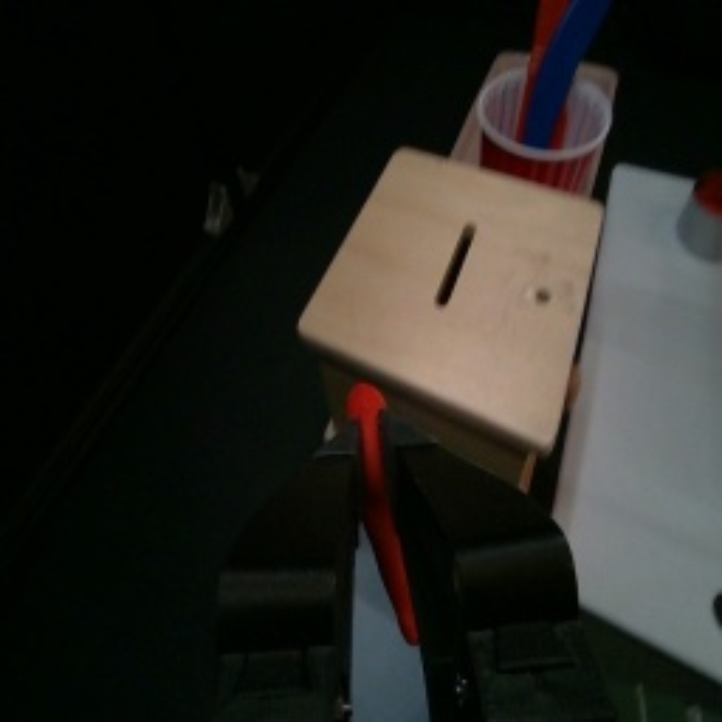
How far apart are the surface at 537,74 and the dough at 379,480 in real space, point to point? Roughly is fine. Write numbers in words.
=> Sixteen centimetres.
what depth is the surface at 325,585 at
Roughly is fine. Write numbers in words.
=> Seven centimetres.
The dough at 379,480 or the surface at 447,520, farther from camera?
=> The dough at 379,480.
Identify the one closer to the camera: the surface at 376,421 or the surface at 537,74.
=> The surface at 376,421.
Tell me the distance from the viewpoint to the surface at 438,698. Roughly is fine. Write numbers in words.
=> Ten centimetres.
